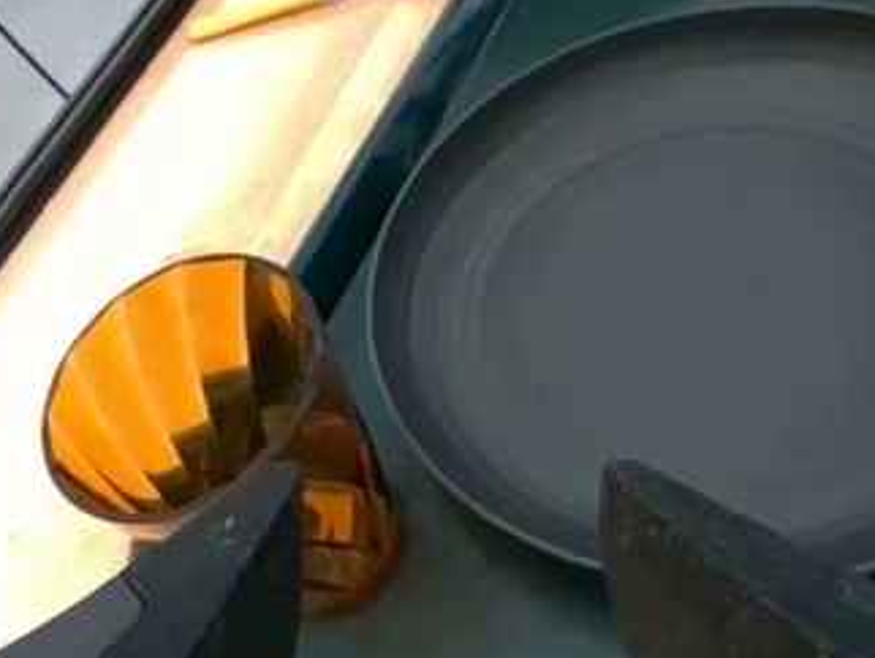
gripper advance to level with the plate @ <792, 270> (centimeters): 23.1
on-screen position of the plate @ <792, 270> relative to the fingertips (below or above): above
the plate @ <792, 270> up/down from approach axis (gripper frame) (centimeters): 2.7 down
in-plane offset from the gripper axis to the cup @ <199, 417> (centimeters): 7.1 left and 7.5 down
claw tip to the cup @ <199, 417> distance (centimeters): 22.5
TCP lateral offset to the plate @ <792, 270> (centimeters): 15.3 right
